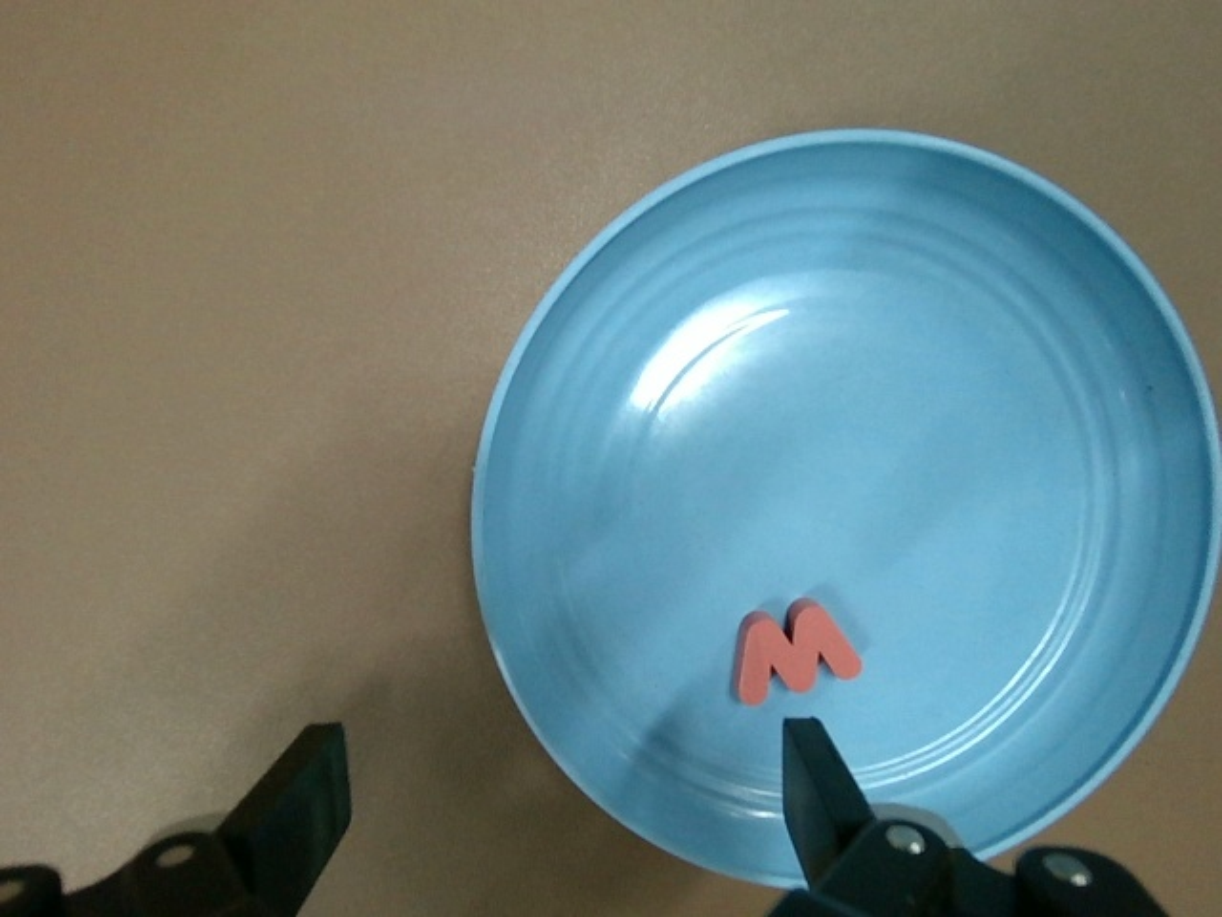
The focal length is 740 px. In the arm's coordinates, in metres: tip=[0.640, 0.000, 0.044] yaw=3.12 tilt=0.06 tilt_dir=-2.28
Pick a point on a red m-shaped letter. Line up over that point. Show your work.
Red m-shaped letter: at (770, 650)
Spot straight below the gripper: (568, 676)
Gap right in the image ≈ 0.056 m
Gap up in the image ≈ 0.003 m
Image right, in the arm's axes = (cos(yaw), sin(yaw)) = (cos(3.12), sin(3.12)) = (-1.000, 0.022)
Image up, in the arm's axes = (-sin(yaw), cos(yaw)) = (-0.022, -1.000)
Move = gap right × image right + gap up × image up = 0.056 × (-1.000, 0.022) + 0.003 × (-0.022, -1.000) = (-0.056, -0.002) m
New position = tip + move = (0.640, 0.000) + (-0.056, -0.002) = (0.584, -0.002) m
Length of the move = √((-0.056)² + (-0.002)²) = 0.056 m
Lined up to begin with (within 0.02 m)? 0.056 ≥ 0.02, so no
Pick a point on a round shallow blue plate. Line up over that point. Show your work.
Round shallow blue plate: at (860, 371)
Spot straight below the gripper: (568, 676)
Gap right in the image ≈ 0.083 m
Gap up in the image ≈ 0.081 m
Image right, in the arm's axes = (cos(yaw), sin(yaw)) = (cos(3.12), sin(3.12)) = (-1.000, 0.022)
Image up, in the arm's axes = (-sin(yaw), cos(yaw)) = (-0.022, -1.000)
Move = gap right × image right + gap up × image up = 0.083 × (-1.000, 0.022) + 0.081 × (-0.022, -1.000) = (-0.085, -0.079) m
New position = tip + move = (0.640, 0.000) + (-0.085, -0.079) = (0.555, -0.079) m
Length of the move = √((-0.085)² + (-0.079)²) = 0.116 m
Lined up to begin with (within 0.02 m)? 0.116 ≥ 0.02, so no
